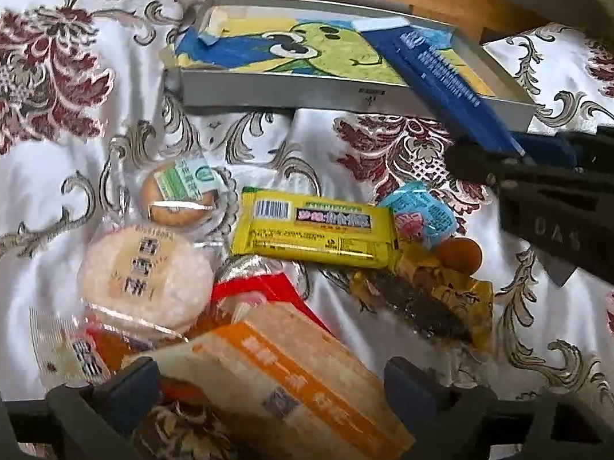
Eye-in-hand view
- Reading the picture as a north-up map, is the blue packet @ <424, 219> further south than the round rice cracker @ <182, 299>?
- no
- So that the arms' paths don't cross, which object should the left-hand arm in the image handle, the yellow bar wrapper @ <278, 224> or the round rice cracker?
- the round rice cracker
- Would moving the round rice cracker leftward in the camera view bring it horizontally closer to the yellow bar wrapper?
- no
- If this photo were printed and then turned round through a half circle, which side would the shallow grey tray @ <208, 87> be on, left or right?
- right
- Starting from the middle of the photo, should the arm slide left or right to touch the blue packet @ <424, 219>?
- right
